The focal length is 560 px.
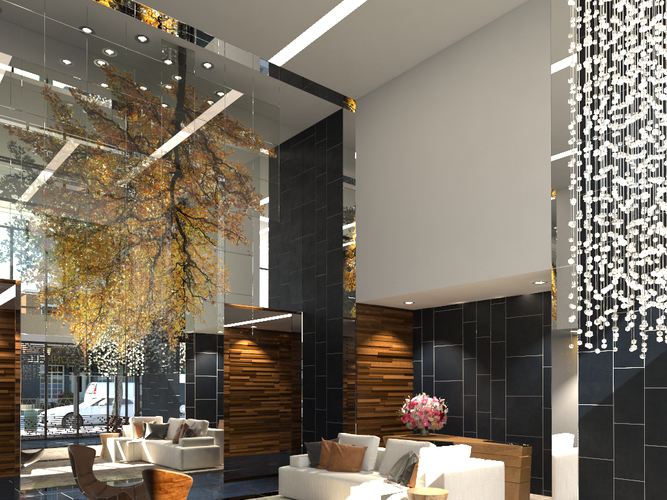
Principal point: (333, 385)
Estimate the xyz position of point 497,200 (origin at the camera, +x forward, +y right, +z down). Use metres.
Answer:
(6.75, 1.98, -2.21)

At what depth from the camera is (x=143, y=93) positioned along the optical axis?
6980 mm

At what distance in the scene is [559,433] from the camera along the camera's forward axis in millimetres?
6148

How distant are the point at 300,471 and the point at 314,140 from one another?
224 inches

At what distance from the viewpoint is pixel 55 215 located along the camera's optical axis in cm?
632

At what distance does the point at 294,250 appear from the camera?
960cm

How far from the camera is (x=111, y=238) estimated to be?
22.0 feet

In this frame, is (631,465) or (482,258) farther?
(482,258)

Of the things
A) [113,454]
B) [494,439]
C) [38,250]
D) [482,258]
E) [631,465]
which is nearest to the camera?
[631,465]

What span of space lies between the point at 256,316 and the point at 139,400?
319 cm

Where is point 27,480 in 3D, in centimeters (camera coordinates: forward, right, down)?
(695, -379, 118)

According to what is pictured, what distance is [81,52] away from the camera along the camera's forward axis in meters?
7.38

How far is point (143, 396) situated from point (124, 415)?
37cm

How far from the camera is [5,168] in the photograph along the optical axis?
600 centimetres

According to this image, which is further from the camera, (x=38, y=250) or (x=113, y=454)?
(x=113, y=454)

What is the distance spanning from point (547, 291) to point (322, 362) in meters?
3.61

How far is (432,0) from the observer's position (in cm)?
646

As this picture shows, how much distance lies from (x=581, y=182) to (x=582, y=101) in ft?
2.81

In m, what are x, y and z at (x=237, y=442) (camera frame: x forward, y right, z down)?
(12.20, -2.09, 1.25)

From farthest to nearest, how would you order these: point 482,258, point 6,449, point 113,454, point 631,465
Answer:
1. point 6,449
2. point 113,454
3. point 482,258
4. point 631,465

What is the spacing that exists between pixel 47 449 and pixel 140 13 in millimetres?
5417

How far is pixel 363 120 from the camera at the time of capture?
8.55 meters

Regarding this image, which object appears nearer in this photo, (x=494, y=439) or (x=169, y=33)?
(x=169, y=33)
